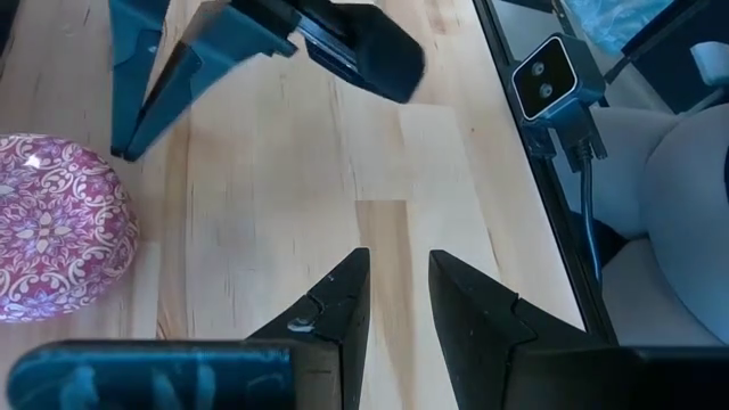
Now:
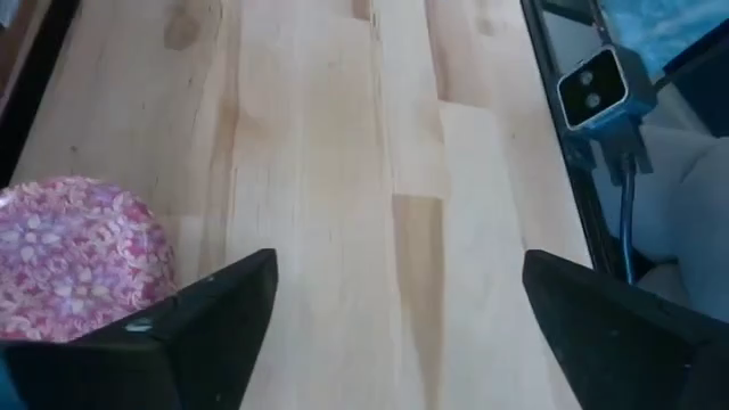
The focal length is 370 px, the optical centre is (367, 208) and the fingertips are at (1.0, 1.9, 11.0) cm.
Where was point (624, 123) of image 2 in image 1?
[577, 111]
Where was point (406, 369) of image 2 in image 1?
[380, 376]
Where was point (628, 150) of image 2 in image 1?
[582, 137]
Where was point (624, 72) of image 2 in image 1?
[572, 61]
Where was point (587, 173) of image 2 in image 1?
[547, 161]
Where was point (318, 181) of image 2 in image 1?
[278, 194]
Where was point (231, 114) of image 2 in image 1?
[184, 134]
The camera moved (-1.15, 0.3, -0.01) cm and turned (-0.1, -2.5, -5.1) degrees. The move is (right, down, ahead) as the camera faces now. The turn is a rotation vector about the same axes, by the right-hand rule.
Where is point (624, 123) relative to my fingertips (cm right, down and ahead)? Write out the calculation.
Same point in image 1: (577, 111)
Lens distortion: small, but the parallax is too slight for a reliable depth
Estimated depth ≈ 22.9 cm
Right of the camera ≈ 16.1 cm
Down from the camera ≈ -5.3 cm
From the fingertips = (right, down, depth) − fingertips = (16.1, -5.3, 22.9) − (1.0, 1.9, 11.0) = (15.1, -7.2, 11.9) cm
If I closed now, would that point be between the fingertips? no
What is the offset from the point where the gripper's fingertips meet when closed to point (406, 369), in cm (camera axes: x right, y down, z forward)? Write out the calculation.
Same point in image 1: (380, 376)
Lens distortion: small
With the camera's turn undone = (380, 376) rotated by (0.1, 2.5, 5.1) degrees = (381, 377)
Shift in x = 381 − 406 = -25 px
Pixels from centre = 381 − 367 = 14 px
Depth = (focal length × move right − pixels from centre × move ahead) ÷ shift = (370 × (-1.15) − 14 × (-0.01)) ÷ (-25) = (-425.5 − (-0.14)) ÷ (-25) = -425.36 ÷ (-25) = 17.0 cm
Right of the camera = (x − centre x) × depth ÷ focal length = (406 − 367) × 17.0 ÷ 370 = 1.8 cm
Down from the camera = (y − centre y) × depth ÷ focal length = (369 − 208) × 17.0 ÷ 370 = 7.4 cm
From the fingertips = (right, down, depth) − fingertips = (1.8, 7.4, 17.0) − (1.0, 1.9, 11.0) = (0.8, 5.5, 6.0) cm
If I closed now, would that point be between the fingertips? no
